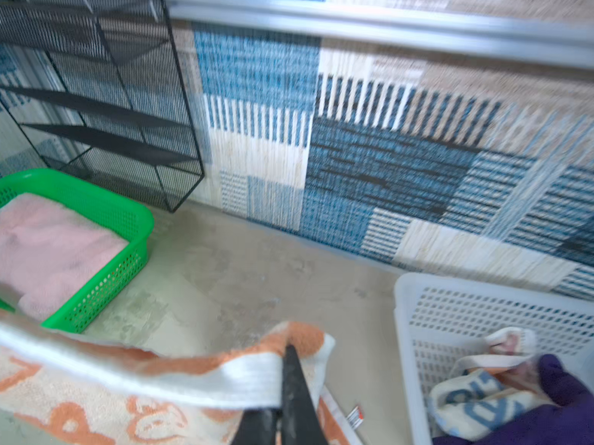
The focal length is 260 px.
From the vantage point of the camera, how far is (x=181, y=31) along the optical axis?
0.41 m

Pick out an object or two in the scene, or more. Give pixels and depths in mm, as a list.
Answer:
- lettered towel [478, 404]: 322 mm

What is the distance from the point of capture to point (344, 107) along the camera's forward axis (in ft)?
1.35

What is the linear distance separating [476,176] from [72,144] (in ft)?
2.93

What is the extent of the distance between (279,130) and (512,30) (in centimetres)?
31.9

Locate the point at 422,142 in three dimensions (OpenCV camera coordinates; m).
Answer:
(0.191, -0.117, 0.411)

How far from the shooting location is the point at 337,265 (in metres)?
0.53

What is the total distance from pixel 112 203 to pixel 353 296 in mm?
492

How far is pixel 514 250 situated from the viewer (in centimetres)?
47.3

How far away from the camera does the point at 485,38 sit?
296 millimetres

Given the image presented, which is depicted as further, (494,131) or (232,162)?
(232,162)

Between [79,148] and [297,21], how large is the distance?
0.65 m

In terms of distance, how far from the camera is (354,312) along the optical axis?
466 millimetres

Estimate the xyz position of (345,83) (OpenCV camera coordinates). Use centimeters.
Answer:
(7.1, -19.5, 38.9)

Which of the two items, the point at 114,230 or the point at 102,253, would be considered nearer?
the point at 102,253

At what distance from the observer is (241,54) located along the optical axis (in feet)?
1.32

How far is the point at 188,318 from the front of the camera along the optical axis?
42.5 cm

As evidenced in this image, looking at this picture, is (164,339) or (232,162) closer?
(164,339)
